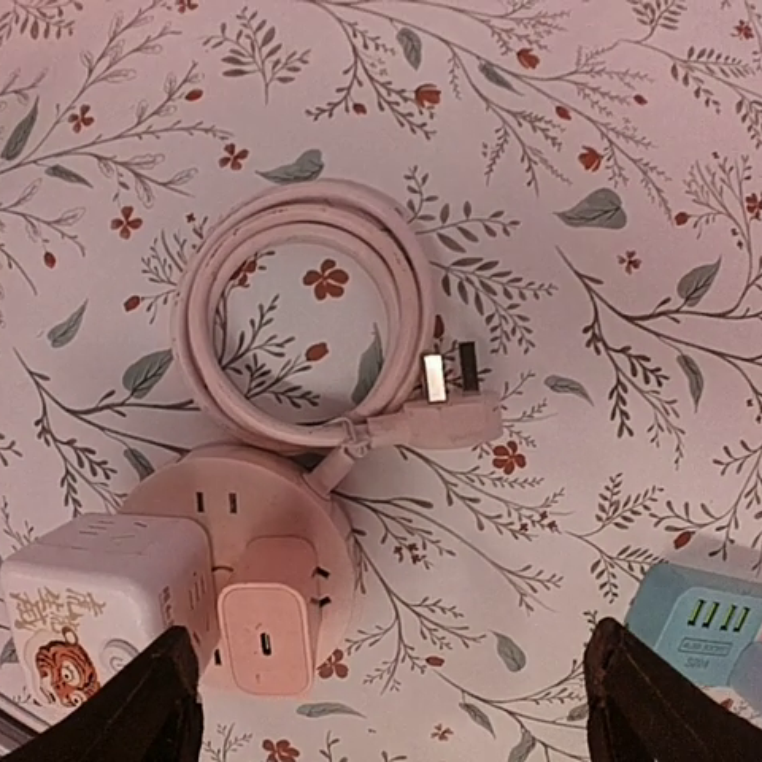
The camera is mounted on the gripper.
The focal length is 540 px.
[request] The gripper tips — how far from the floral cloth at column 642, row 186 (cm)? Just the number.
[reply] 22.2
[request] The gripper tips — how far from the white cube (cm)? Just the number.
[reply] 9.0
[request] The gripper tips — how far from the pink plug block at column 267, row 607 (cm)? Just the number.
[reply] 6.5
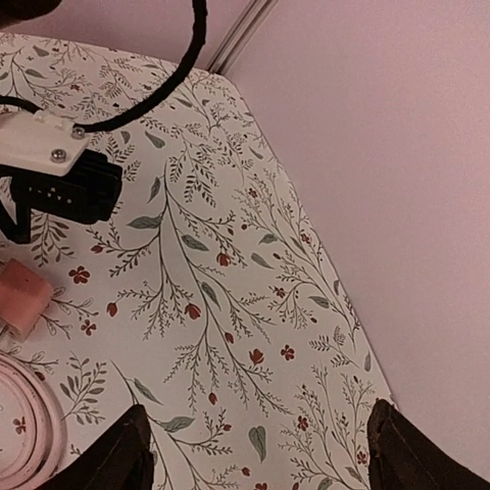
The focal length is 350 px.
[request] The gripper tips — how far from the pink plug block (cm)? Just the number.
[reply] 19.3
